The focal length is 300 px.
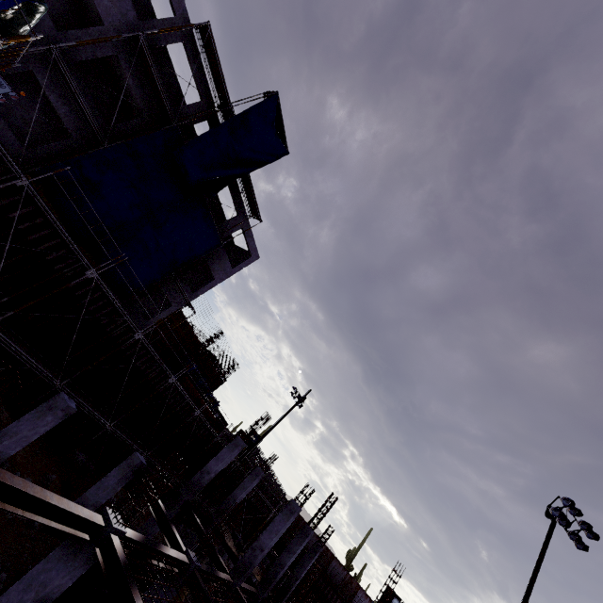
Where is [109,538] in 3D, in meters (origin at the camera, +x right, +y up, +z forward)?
(-4.56, -5.64, 7.17)

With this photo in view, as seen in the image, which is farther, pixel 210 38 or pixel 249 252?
pixel 249 252

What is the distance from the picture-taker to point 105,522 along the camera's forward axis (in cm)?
720

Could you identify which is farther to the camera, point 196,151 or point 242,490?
point 242,490

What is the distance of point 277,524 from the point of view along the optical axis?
1505 cm

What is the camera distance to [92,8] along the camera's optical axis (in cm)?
1587

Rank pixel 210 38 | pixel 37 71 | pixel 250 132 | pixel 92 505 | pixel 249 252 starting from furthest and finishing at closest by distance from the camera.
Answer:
1. pixel 249 252
2. pixel 250 132
3. pixel 210 38
4. pixel 37 71
5. pixel 92 505

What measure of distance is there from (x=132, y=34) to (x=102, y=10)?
2.03 meters

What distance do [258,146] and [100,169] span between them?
398 inches

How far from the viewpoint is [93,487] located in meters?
12.8

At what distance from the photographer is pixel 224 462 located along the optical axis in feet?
58.8

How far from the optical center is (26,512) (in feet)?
19.0

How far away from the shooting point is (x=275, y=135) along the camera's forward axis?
21.8 m

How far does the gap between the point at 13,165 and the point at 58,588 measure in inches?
482

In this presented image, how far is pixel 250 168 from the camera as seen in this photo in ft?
69.5

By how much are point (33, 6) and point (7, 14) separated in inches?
18.5

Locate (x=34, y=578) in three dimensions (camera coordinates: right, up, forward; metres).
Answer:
(-5.83, -6.06, 6.58)

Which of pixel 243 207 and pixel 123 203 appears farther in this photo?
pixel 243 207

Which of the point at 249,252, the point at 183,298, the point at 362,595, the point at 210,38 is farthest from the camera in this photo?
the point at 362,595

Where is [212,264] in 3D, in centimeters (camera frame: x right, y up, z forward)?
(-729, 305, 2469)

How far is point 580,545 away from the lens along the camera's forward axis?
16.5m

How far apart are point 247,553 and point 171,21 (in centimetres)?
2807

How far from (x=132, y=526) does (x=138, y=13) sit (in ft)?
103
